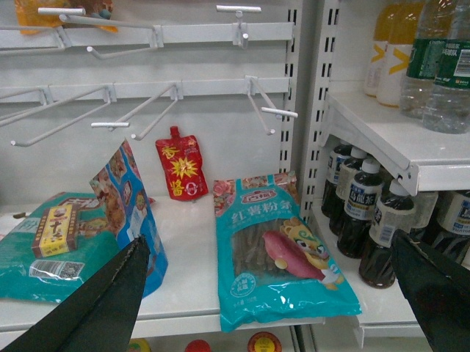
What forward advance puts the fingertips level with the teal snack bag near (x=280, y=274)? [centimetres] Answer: ~24.4 centimetres
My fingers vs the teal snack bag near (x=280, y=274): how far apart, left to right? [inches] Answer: 2.1 inches right
